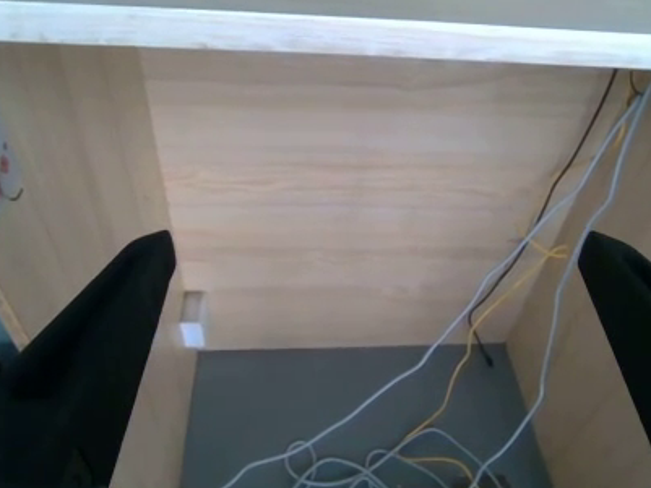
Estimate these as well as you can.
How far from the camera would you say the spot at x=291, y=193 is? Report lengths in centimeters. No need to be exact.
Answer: About 97 centimeters.
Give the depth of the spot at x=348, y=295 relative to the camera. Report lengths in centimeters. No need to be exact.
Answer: 117 centimeters, roughly.
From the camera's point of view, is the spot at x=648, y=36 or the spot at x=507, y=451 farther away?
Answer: My answer is the spot at x=507, y=451.
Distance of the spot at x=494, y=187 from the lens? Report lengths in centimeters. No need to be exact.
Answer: About 100 centimeters.
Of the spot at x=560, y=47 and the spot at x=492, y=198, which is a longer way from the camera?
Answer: The spot at x=492, y=198, by depth.
